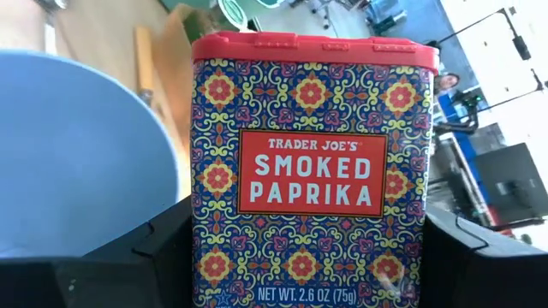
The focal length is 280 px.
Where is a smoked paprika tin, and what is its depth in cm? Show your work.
Location: (311, 133)
Edge pixels: (192, 168), (426, 173)
Size in the image = sqrt((426 - 192)^2 + (173 - 168)^2) = 234 px
True size: about 6.0 cm
Depth = focal length * true size / size in the image = 280 * 6.0 / 234 = 7.2 cm
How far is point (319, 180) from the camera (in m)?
0.071
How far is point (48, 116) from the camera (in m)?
0.198
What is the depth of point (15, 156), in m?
0.191
